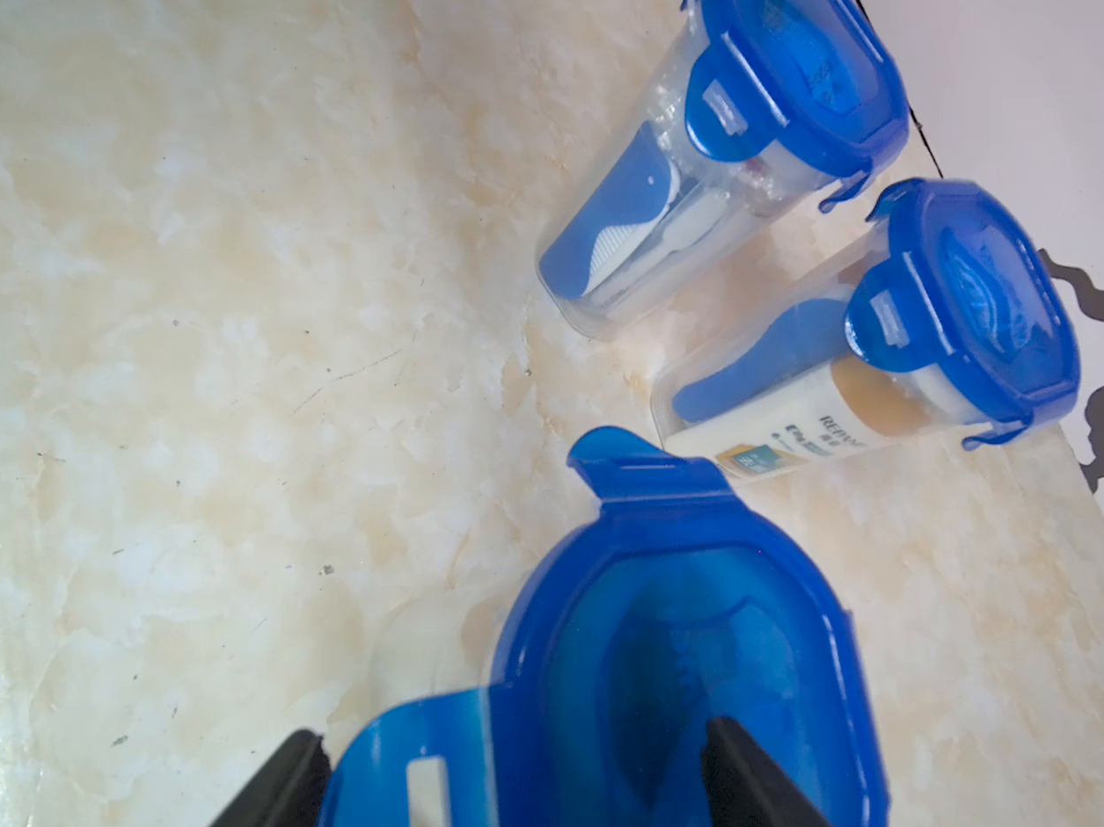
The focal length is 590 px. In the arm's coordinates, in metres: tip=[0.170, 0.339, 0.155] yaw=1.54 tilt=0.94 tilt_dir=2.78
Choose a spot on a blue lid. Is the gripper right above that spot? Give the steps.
Blue lid: at (797, 60)
Going straight down, the gripper lands at: (518, 760)
Gap right in the image ~ 0.091 m
Gap up in the image ~ 0.186 m
Image right, in the arm's axes = (cos(yaw), sin(yaw)) = (cos(1.54), sin(1.54)) = (0.031, 1.000)
Image up, in the arm's axes = (-sin(yaw), cos(yaw)) = (-1.000, 0.031)
Move = gap right * image right + gap up * image up = 0.091 * (0.031, 1.000) + 0.186 * (-1.000, 0.031) = (-0.183, 0.097) m
Target = tip + move = (0.170, 0.339) + (-0.183, 0.097) = (-0.013, 0.436) m
Length of the move = sqrt((-0.183)**2 + 0.097**2) = 0.207 m
Lined up (within 0.02 m)? 0.207 >= 0.02, so no
